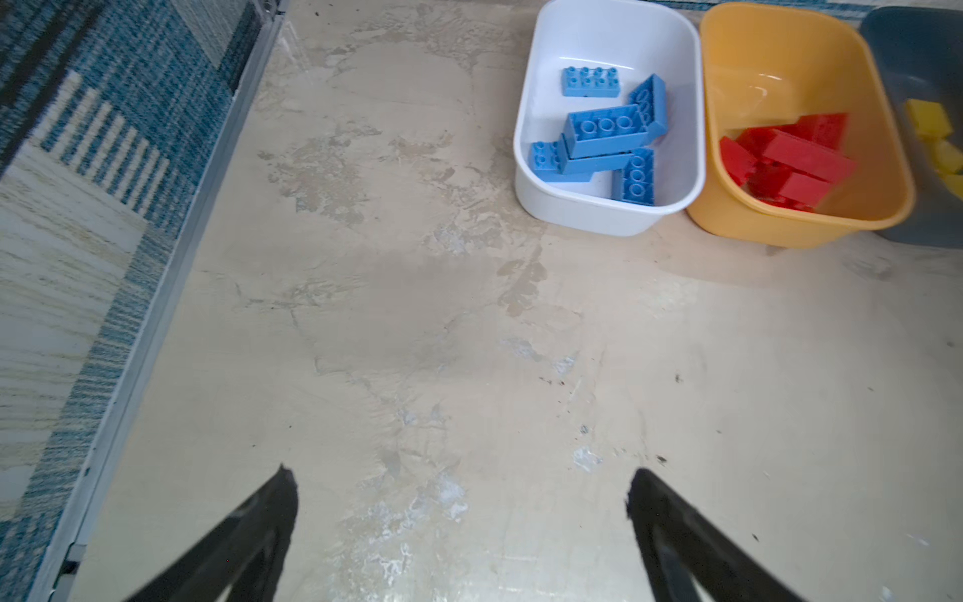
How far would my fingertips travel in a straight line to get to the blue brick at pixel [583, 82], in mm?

420

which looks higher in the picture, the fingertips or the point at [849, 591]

the fingertips

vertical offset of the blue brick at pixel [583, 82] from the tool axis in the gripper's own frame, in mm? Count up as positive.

114

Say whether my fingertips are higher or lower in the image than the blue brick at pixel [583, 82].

lower

